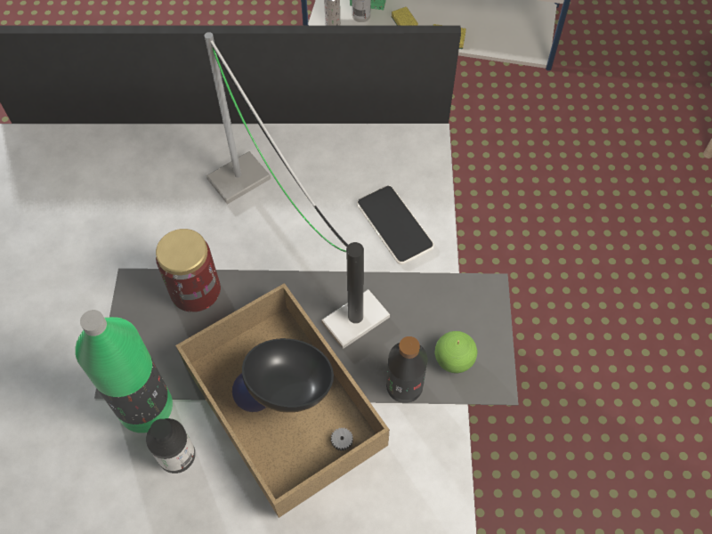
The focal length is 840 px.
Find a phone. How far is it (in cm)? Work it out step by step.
Location: (395, 224)
Edges: (378, 236), (412, 212)
Size in pixels = sqrt((412 - 378)**2 + (236 - 212)**2) = 42 px
Actual size ~ 7.7 cm
Depth = focal length * actual size / size in pixels = 840 * 7.7 / 42 = 154.0 cm
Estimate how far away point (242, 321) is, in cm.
138.2
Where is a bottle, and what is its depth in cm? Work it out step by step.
Location: (170, 445)
Edges: (153, 455), (188, 435)
Size in pixels = sqrt((188 - 153)**2 + (455 - 435)**2) = 40 px
Actual size ~ 5.6 cm
Depth = focal length * actual size / size in pixels = 840 * 5.6 / 40 = 117.6 cm
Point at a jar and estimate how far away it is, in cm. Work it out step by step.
Location: (188, 270)
Edges: (163, 278), (213, 262)
Size in pixels = sqrt((213 - 163)**2 + (278 - 262)**2) = 52 px
Actual size ~ 8.2 cm
Depth = focal length * actual size / size in pixels = 840 * 8.2 / 52 = 132.5 cm
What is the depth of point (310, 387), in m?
1.31
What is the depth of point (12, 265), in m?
1.49
